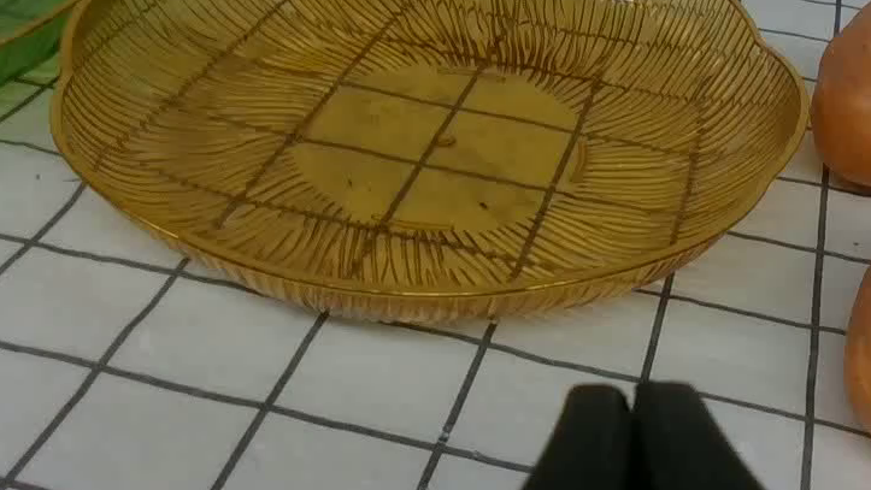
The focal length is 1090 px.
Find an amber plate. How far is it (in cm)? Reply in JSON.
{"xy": [442, 116], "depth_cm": 41.5}
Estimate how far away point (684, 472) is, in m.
0.094
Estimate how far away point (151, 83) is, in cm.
39.2
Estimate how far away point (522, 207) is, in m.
0.375
